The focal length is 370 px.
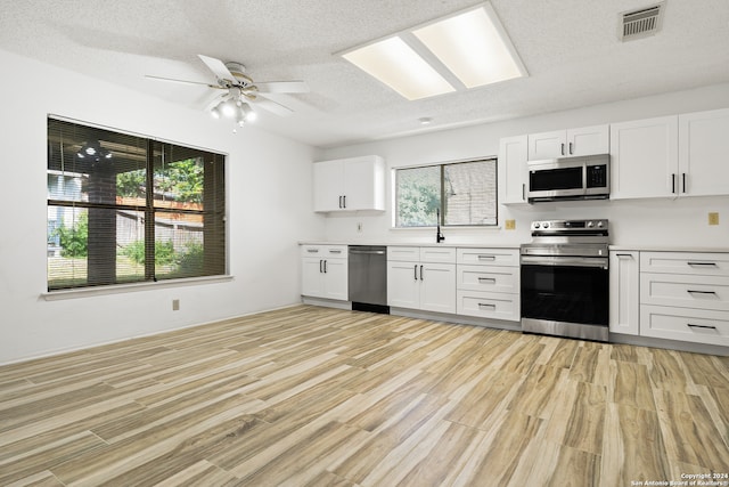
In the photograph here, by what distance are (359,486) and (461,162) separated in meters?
4.25

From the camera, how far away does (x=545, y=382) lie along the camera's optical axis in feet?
8.27

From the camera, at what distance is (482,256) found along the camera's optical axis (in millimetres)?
4145

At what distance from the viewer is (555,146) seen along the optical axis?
13.0 feet

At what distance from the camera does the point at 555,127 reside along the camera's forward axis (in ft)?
13.9

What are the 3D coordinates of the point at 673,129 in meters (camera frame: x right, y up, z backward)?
(2.87, 1.06, -3.44)

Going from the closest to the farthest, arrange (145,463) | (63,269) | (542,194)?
(145,463)
(63,269)
(542,194)

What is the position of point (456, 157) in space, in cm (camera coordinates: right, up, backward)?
(122, 114, -493)

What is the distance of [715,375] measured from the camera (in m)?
2.65

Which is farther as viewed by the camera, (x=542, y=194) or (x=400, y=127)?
(x=400, y=127)

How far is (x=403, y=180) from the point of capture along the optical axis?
215 inches

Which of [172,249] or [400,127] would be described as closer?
[172,249]

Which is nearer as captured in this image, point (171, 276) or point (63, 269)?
point (63, 269)

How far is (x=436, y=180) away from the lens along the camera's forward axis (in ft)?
16.9

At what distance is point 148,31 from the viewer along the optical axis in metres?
2.62

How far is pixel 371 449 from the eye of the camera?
5.60 ft

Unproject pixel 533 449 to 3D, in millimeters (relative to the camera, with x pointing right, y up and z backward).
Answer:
(779, -949, -1706)

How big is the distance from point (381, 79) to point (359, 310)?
296 cm

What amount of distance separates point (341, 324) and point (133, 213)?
2452mm

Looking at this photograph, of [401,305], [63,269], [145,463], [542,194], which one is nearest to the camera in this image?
[145,463]

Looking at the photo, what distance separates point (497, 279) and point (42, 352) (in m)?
4.27

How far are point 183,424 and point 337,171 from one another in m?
4.25

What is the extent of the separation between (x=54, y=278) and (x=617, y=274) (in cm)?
505
